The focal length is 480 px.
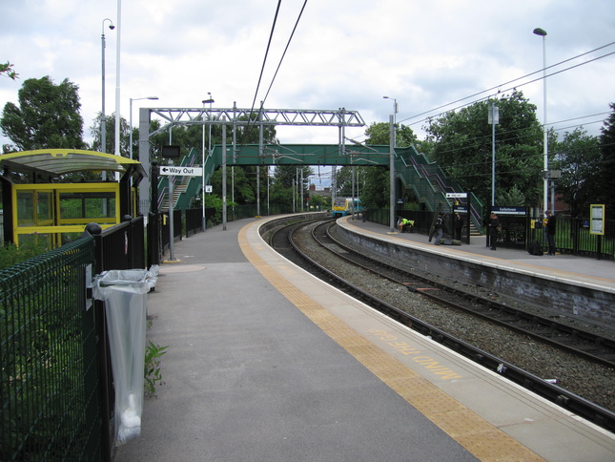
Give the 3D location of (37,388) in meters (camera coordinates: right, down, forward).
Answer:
(-1.24, 0.72, 2.20)

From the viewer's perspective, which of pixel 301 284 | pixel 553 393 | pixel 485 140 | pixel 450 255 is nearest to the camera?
pixel 553 393

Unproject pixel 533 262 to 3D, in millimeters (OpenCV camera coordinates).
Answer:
(7413, 1017, 15773)

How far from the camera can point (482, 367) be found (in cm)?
567

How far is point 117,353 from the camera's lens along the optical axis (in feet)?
11.1

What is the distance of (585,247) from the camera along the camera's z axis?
16.7 meters

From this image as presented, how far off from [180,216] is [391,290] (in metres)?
13.3

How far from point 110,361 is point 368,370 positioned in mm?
2948

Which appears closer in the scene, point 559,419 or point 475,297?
point 559,419

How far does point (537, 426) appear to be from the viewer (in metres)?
4.18

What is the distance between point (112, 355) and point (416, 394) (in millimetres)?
2968

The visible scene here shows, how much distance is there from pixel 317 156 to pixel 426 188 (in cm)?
999

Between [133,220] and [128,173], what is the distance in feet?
7.07

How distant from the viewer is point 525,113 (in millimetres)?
34125

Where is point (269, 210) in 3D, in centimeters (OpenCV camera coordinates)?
(-496, -267, 6256)

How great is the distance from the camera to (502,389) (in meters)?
4.98

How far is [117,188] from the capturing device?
8430 mm

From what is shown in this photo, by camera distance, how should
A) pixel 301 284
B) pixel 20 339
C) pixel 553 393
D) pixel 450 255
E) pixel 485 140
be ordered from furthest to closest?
1. pixel 485 140
2. pixel 450 255
3. pixel 301 284
4. pixel 553 393
5. pixel 20 339

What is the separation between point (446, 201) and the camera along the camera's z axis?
2883 cm

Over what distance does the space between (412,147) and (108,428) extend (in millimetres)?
32769

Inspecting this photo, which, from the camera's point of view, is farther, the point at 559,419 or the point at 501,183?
the point at 501,183

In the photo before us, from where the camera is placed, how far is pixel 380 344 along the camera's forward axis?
6594mm

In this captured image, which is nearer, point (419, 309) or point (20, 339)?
point (20, 339)
